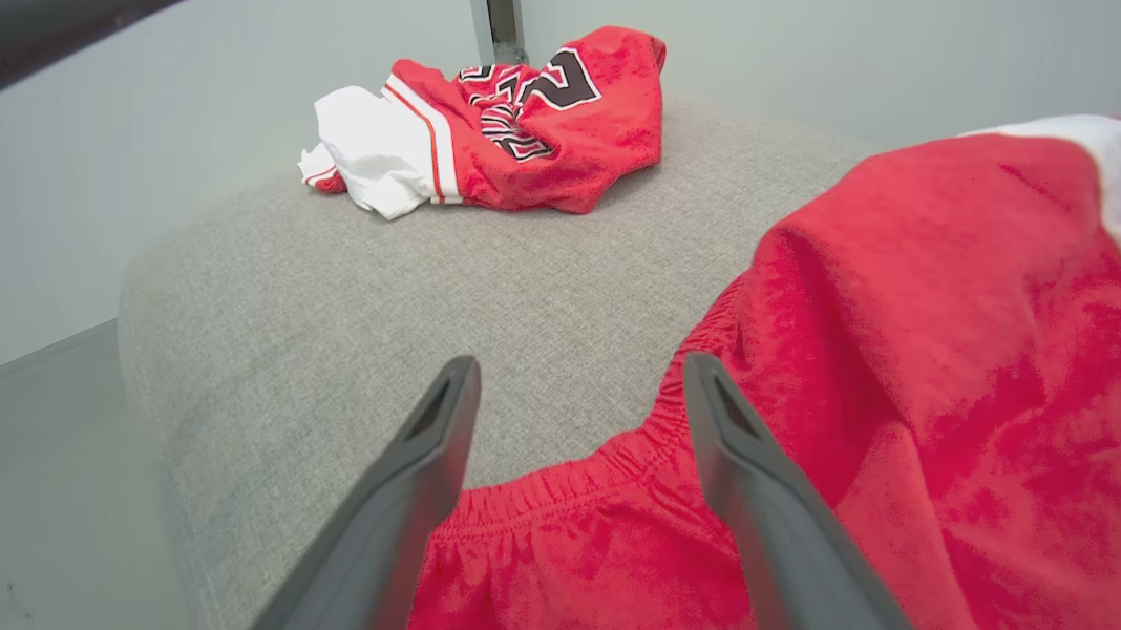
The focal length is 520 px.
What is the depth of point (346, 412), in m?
0.225
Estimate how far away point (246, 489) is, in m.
0.211
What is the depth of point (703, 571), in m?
0.139
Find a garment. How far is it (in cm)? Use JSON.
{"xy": [564, 131], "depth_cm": 30.3}
